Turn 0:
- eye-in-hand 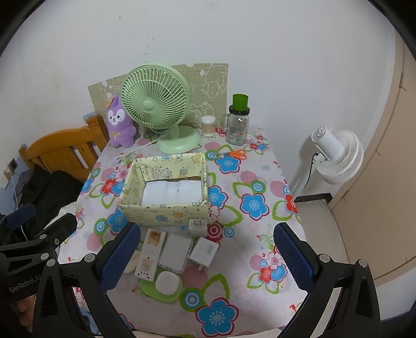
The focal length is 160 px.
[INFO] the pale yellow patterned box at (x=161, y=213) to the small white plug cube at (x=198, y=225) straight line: 0.084 m
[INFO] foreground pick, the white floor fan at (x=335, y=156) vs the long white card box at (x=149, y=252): the long white card box
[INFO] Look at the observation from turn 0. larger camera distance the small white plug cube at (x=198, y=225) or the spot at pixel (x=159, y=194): the spot at pixel (x=159, y=194)
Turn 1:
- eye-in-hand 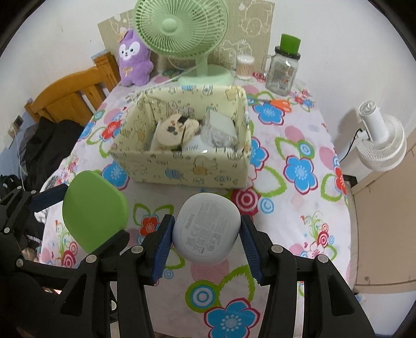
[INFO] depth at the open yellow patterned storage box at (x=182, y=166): 0.211 m
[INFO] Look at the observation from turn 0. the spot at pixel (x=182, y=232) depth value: 0.378 m
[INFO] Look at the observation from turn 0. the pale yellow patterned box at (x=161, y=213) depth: 0.330 m
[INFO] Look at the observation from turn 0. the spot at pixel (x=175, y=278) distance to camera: 0.279 m
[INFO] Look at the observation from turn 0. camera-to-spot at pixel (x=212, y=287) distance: 0.286 m
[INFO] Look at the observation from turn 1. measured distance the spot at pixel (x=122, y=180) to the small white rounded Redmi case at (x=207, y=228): 0.258 m
